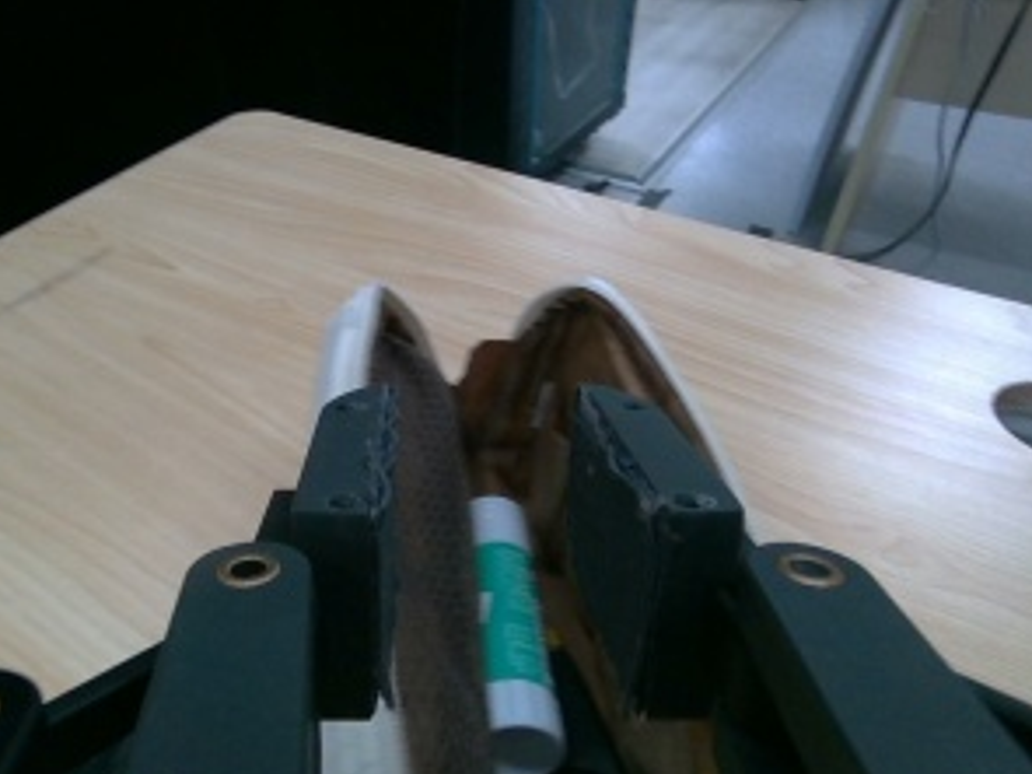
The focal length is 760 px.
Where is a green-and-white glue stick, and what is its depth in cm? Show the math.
Position in the image: (505, 628)
Endpoints: (482, 642), (545, 634)
Apparent size = sqrt((545 - 482)**2 + (642 - 634)**2) = 64 px
Real size ~ 1.8 cm
Depth = focal length * real size / apparent size = 760 * 1.8 / 64 = 21.4 cm
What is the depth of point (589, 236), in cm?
44.1
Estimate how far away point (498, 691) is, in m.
0.196
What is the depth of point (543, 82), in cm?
160.8
